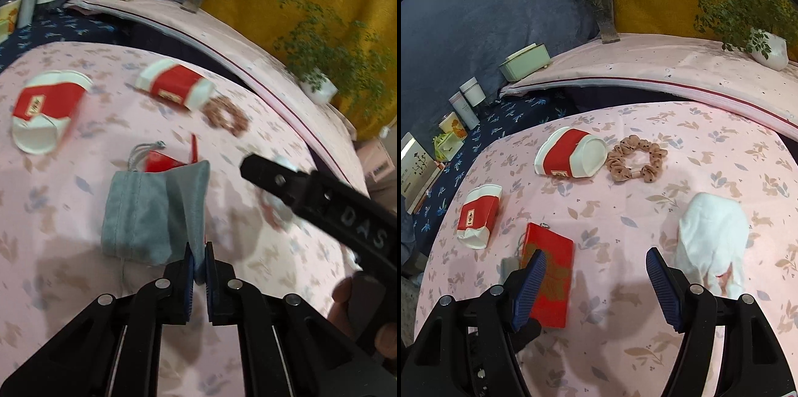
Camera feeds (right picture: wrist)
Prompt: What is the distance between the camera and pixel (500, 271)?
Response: 19.5cm.

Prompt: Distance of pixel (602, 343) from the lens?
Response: 13.0cm.

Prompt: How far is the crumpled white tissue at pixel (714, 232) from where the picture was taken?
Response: 13.4cm.

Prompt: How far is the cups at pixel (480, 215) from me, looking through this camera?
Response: 22.6cm.

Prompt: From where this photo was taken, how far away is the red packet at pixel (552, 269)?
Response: 15.5cm.

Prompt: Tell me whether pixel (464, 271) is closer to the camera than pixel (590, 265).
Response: No.

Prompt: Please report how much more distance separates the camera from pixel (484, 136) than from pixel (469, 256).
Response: 30.5cm.

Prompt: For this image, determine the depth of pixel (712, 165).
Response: 20.2cm.

